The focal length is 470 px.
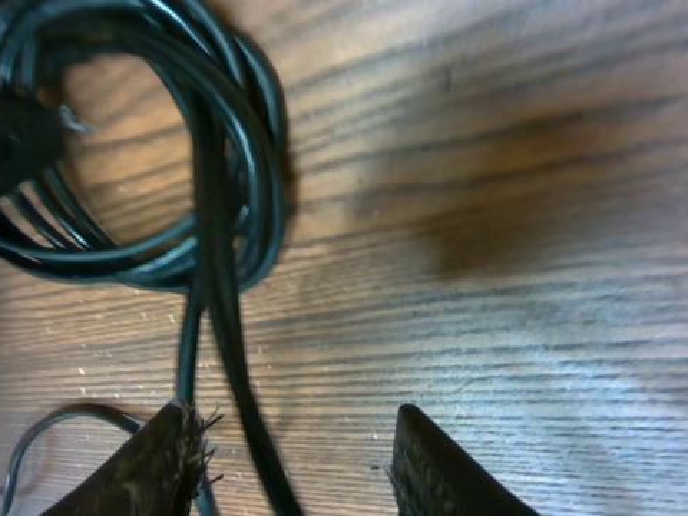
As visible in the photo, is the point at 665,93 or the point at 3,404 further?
the point at 3,404

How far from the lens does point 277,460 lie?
0.167m

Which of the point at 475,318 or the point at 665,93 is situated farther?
the point at 475,318

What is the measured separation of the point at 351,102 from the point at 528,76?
1.57 inches

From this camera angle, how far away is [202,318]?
6.14 inches

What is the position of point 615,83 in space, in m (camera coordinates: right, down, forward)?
(0.055, -0.035, 0.099)

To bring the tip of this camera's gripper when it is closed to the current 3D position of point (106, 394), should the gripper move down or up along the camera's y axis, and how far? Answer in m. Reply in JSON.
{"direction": "down", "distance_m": 0.025}

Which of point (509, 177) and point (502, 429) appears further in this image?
point (502, 429)

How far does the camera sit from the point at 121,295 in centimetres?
16.8

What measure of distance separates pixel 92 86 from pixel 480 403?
152mm

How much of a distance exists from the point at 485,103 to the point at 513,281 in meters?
0.043

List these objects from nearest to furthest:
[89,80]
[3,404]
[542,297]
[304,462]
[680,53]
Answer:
[680,53]
[542,297]
[89,80]
[304,462]
[3,404]

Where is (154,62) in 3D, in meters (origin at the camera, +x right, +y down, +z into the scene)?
(-0.053, -0.055, 0.125)

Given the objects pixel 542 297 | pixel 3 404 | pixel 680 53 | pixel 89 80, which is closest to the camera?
pixel 680 53

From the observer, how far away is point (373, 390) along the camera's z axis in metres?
0.144

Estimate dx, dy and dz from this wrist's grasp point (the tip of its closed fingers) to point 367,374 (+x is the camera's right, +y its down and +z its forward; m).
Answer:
(0.016, 0.001, 0.048)

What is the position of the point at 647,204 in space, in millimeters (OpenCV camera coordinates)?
(64, -11, 104)

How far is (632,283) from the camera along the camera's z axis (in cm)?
11.1

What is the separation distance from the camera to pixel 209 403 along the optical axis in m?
0.170

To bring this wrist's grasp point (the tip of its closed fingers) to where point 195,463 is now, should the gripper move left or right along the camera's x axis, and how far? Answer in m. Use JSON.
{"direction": "left", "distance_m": 0.019}

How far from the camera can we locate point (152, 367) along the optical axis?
17.5 centimetres

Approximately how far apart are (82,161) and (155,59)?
53 mm

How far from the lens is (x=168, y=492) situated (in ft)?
0.228

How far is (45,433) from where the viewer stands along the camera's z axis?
219 mm

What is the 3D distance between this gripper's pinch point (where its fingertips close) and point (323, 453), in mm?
73

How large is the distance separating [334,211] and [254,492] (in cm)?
12.0

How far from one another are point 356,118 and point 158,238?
0.077 metres
